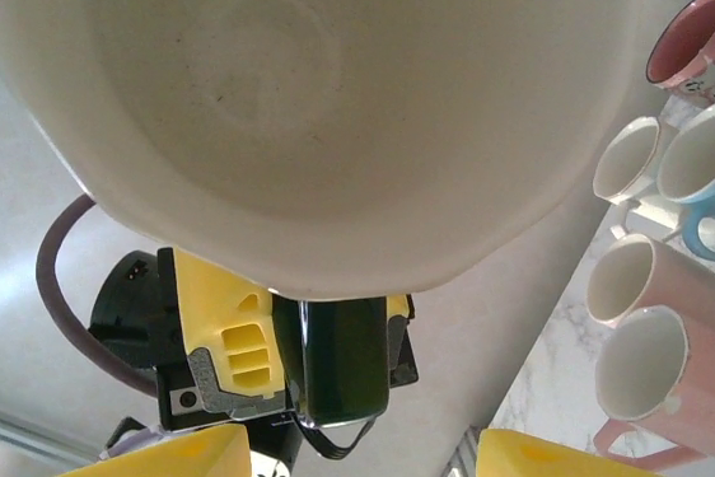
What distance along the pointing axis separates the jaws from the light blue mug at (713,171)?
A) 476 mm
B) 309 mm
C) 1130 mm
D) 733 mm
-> B
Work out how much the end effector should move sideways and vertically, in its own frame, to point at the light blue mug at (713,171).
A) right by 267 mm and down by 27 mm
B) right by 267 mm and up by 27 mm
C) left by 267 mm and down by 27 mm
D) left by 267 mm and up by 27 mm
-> A
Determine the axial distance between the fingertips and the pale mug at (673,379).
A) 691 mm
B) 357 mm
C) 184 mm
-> C
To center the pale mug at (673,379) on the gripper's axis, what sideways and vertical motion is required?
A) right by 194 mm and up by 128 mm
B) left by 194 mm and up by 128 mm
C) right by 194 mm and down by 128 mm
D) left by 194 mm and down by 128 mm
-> C
